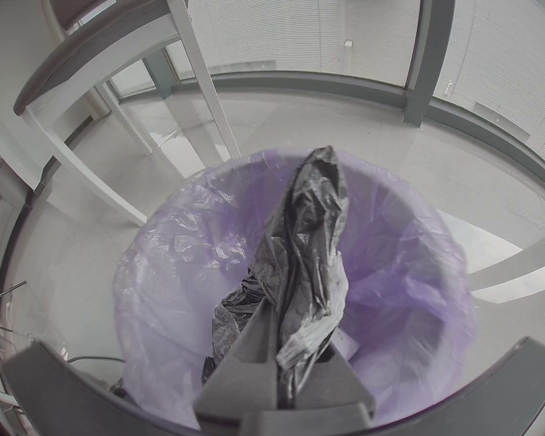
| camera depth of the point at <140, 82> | 1102 mm |
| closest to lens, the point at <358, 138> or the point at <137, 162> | the point at <358, 138> |
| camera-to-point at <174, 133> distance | 654 mm |
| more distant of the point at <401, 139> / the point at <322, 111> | the point at <322, 111> |
